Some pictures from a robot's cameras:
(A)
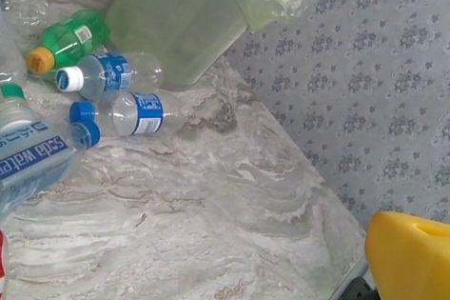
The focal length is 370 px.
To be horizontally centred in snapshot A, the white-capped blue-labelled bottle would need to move right.
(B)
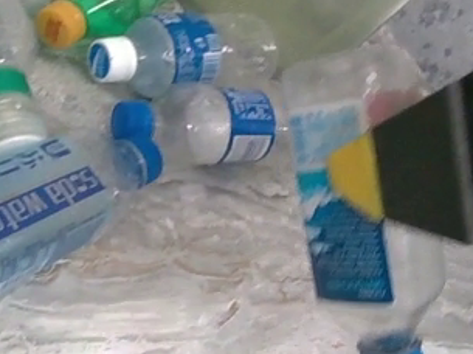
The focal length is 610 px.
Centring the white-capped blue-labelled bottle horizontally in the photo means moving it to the right.
